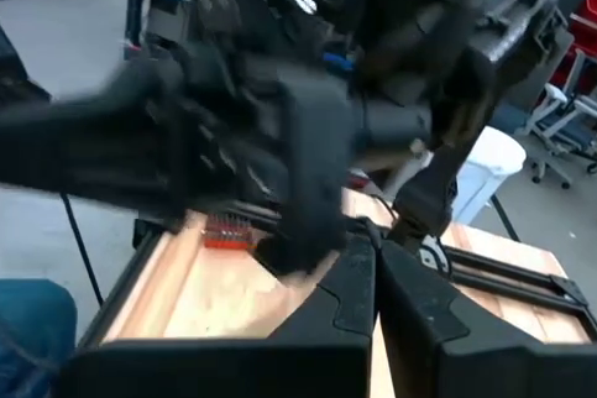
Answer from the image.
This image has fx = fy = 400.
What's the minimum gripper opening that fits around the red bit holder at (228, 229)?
Around 6 centimeters.
